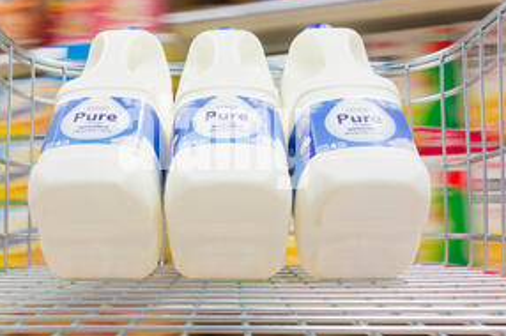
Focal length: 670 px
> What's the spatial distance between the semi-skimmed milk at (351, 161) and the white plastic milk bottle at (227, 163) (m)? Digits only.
0.102
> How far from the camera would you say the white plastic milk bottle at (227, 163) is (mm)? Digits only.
542
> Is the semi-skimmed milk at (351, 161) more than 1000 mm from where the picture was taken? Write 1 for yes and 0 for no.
0
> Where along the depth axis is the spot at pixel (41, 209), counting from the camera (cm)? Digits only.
55.4
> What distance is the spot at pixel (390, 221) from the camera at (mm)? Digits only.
554
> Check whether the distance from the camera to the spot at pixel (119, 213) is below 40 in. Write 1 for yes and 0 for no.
1
